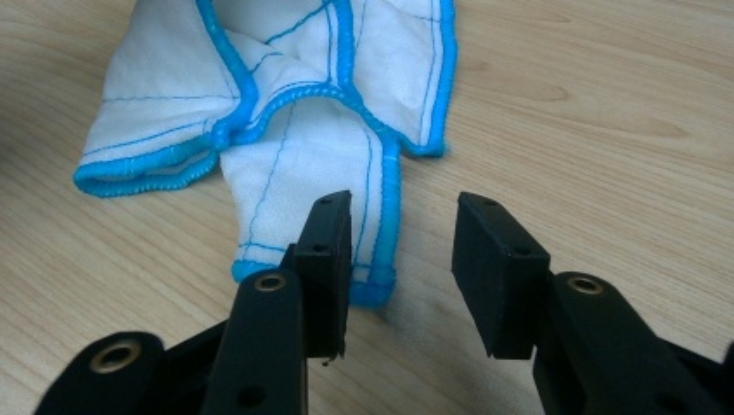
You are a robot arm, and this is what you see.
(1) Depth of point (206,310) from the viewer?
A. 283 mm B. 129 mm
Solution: B
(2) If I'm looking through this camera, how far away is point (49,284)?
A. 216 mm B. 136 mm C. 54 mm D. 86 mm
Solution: B
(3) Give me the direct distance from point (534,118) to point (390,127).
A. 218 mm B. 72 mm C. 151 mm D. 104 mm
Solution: B
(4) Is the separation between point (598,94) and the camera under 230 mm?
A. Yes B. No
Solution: A
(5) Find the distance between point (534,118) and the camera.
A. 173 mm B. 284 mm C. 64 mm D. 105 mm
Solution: A
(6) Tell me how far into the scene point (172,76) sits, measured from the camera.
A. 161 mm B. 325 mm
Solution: A
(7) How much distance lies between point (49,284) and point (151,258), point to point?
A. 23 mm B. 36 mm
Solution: B
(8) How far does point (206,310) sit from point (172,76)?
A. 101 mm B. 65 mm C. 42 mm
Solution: A
